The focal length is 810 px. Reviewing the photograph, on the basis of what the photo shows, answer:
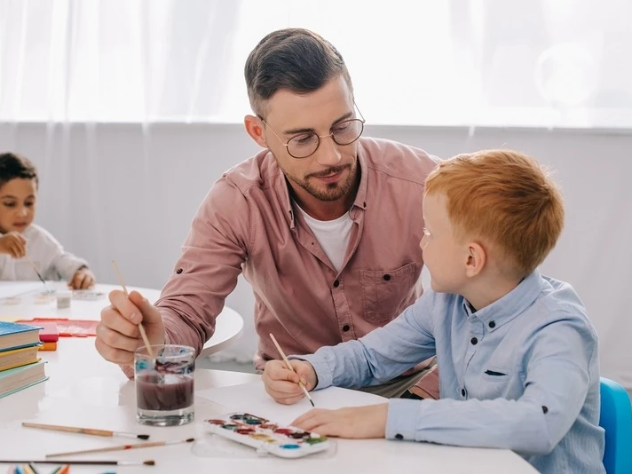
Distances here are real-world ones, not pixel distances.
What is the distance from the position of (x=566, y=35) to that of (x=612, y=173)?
64 cm

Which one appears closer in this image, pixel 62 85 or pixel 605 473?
pixel 605 473

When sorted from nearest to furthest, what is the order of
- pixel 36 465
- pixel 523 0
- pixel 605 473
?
1. pixel 36 465
2. pixel 605 473
3. pixel 523 0

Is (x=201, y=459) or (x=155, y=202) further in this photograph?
(x=155, y=202)

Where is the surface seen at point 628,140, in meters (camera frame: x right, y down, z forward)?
(1.38, -0.43, 3.59)

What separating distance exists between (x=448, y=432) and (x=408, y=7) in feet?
9.33

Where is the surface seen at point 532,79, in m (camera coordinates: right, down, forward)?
(0.96, -0.70, 3.61)

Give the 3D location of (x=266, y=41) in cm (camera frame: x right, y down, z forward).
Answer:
(-11, -46, 188)

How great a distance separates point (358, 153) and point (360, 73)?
178 centimetres

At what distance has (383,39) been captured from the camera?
3664 millimetres

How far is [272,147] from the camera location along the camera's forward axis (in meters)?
1.91

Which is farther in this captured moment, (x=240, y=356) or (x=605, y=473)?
(x=240, y=356)

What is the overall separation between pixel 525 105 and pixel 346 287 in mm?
2018

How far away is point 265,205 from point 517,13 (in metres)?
2.14

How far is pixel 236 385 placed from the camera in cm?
139

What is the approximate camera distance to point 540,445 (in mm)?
1127

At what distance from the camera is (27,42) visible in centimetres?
394

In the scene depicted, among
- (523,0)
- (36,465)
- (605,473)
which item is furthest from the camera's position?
(523,0)

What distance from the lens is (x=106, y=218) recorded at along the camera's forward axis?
3986mm

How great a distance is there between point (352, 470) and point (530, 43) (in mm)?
2954

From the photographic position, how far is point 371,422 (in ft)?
3.75

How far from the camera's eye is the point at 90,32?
3.88 m

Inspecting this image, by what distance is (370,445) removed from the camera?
1.12m
